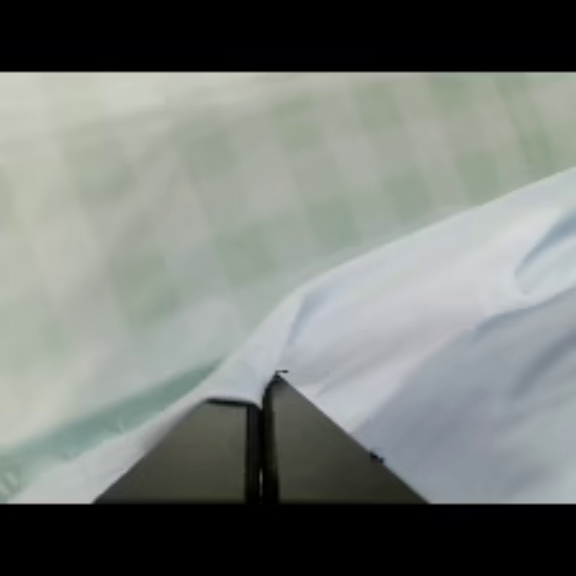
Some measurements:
Which one is closer up, pixel (145,330) or pixel (374,145)? Format: JSON
=> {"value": "pixel (145,330)"}
Let me know the depth of pixel (477,201). [mm] Format: JSON
=> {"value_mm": 530}
Report the depth value at pixel (217,289). [mm] Format: JSON
=> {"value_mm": 428}
From the camera, how far is pixel (443,207)? [mm] Format: JSON
=> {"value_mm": 516}
What's the distance to pixel (178,379) from the camera position? [mm] Format: JSON
=> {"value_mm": 408}
What is the depth value of pixel (88,183)? [mm] Format: JSON
=> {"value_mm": 404}
